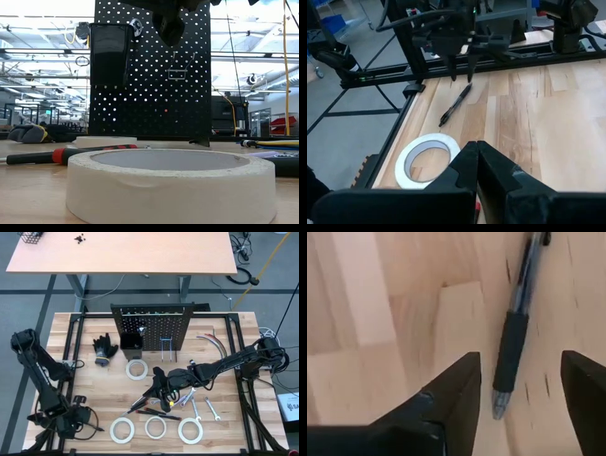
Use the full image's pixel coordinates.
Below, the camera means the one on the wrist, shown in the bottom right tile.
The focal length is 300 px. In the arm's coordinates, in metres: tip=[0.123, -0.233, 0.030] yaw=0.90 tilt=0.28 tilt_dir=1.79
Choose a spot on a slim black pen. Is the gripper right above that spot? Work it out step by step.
Slim black pen: at (526, 284)
Where the gripper would land: (502, 344)
Offset right in the image ≈ 0.012 m
Offset up in the image ≈ 0.029 m
Image right, in the arm's axes = (cos(yaw), sin(yaw)) = (cos(0.90), sin(0.90)) = (0.622, 0.783)
Image up, in the arm's axes = (-sin(yaw), cos(yaw)) = (-0.783, 0.622)
Move = offset right × image right + offset up × image up = 0.012 × (0.622, 0.783) + 0.029 × (-0.783, 0.622) = (-0.015, 0.027) m
Goal = tip + move = (0.123, -0.233) + (-0.015, 0.027) = (0.108, -0.206) m
Distance to move = √((-0.015)² + 0.027²) = 0.031 m
Lined up (within 0.02 m)? 0.031 ≥ 0.02, so no
